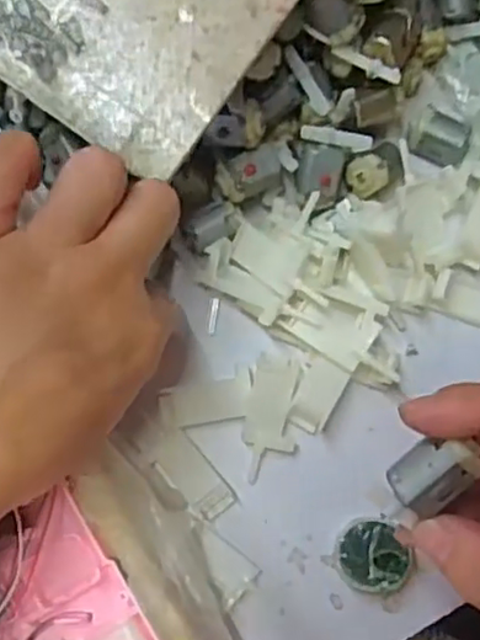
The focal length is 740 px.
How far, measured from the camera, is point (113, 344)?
0.835 feet

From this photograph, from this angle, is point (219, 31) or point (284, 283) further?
point (284, 283)

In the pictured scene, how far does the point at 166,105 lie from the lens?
0.292m

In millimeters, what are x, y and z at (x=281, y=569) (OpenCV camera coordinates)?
(19, 114, 325)

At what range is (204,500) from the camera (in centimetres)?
33.0

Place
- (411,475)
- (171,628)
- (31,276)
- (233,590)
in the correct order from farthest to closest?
(233,590) → (171,628) → (31,276) → (411,475)

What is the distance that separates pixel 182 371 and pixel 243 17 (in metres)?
0.149

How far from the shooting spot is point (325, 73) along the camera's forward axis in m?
0.342

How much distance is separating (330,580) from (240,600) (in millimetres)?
42

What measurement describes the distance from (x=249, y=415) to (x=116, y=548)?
83mm

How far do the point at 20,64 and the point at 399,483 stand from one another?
210 mm

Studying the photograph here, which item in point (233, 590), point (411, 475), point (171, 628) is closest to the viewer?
point (411, 475)

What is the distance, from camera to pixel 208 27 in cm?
29.5

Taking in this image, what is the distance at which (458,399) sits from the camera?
20.3 centimetres

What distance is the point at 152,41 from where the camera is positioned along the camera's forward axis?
0.296m

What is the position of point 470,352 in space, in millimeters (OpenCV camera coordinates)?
(110, 16, 346)

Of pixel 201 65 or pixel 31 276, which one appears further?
pixel 201 65

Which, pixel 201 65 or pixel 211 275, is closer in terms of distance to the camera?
pixel 201 65

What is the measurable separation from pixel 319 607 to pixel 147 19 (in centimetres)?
25.4

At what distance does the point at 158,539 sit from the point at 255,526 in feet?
0.172

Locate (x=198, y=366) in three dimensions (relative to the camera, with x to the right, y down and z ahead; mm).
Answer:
(-19, 23, 348)

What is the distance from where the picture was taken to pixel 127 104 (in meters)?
0.294

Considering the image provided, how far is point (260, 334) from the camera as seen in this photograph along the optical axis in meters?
0.350
